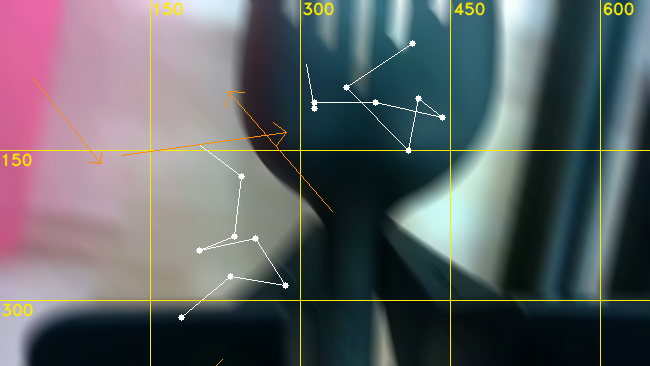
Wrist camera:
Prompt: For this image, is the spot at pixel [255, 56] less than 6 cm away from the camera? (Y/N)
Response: N

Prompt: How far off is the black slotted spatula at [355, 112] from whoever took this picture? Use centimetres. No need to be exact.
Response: Close to 8 cm.

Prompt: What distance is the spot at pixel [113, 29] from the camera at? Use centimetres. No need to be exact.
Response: 11 cm from the camera.

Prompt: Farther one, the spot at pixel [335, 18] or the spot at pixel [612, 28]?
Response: The farther one is the spot at pixel [612, 28].

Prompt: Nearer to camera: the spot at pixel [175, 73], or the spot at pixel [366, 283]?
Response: Should be the spot at pixel [366, 283].

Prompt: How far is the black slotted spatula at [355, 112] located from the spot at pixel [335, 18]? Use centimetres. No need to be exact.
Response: About 2 cm, straight-line.

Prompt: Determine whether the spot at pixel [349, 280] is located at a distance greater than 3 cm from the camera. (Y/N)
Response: Y

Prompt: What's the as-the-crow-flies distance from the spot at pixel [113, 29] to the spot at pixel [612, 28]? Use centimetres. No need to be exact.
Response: They're about 18 cm apart.

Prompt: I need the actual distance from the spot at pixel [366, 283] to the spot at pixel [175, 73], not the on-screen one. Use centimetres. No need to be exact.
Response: Roughly 9 cm in a straight line.

